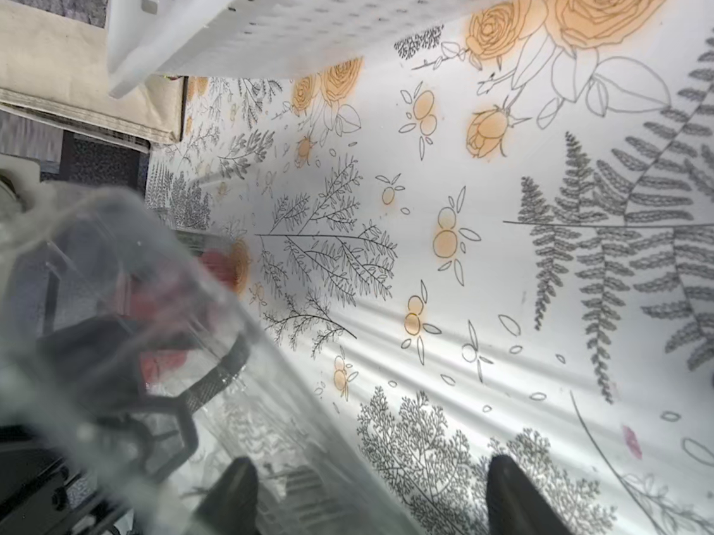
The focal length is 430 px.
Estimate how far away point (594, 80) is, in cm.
13.5
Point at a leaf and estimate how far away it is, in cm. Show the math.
Location: (635, 86)
Opposite edges: (631, 59), (631, 112)
Size in pixels = 112 - 59 = 53 px
True size ≈ 1.5 cm
Depth = focal length · true size / size in pixels = 430 · 1.5 / 53 = 12.2 cm
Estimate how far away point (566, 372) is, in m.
0.135
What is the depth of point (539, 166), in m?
0.147
